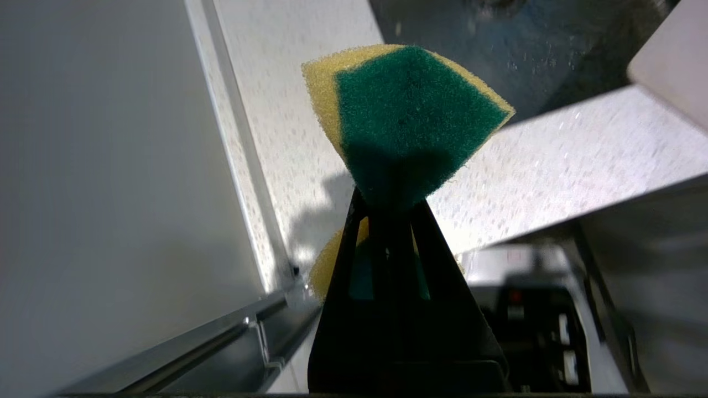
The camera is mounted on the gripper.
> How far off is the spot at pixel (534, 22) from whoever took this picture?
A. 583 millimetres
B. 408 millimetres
A. 583 millimetres
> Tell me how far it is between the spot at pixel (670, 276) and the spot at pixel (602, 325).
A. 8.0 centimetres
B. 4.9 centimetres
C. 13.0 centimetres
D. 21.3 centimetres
D. 21.3 centimetres
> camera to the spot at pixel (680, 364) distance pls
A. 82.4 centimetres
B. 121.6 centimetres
A. 82.4 centimetres
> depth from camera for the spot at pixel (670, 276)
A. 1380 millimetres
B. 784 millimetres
B. 784 millimetres
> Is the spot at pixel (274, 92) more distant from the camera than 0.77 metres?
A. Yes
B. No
B. No
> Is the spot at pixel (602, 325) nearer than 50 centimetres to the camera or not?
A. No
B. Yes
A. No
